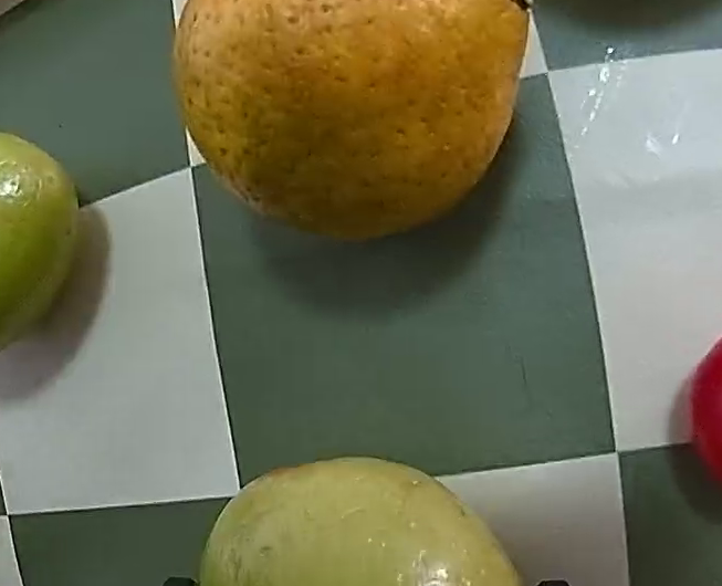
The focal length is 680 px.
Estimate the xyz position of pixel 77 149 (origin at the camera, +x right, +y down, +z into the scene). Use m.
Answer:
(-0.074, -0.040, 0.168)

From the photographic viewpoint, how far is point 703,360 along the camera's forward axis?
0.110 m

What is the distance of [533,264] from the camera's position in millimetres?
130

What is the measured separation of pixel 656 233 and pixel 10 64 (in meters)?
0.181

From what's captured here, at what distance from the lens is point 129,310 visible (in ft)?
0.522

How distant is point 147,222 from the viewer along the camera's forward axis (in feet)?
0.520

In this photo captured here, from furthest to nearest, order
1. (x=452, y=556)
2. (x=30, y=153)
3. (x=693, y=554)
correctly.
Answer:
(x=30, y=153) → (x=693, y=554) → (x=452, y=556)

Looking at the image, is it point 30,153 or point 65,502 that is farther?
point 65,502

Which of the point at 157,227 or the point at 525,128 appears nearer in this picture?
the point at 525,128

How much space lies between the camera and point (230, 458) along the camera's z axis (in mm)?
148

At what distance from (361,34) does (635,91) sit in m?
0.065

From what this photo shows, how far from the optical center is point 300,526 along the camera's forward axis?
0.298 feet

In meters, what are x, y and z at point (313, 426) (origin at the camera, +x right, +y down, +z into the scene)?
(-0.010, 0.028, 0.142)

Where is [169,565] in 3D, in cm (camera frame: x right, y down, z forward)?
(-4.7, 6.5, 15.2)

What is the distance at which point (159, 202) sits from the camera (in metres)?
0.158

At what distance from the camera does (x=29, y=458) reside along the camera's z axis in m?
0.168

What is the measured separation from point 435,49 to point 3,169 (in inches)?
3.79

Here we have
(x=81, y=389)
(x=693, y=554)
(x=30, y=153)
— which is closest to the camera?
(x=693, y=554)

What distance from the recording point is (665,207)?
122mm

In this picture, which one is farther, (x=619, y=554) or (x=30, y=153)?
(x=30, y=153)

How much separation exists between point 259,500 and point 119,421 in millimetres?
75

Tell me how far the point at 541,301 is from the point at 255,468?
0.071m

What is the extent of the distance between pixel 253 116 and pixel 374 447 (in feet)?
0.242
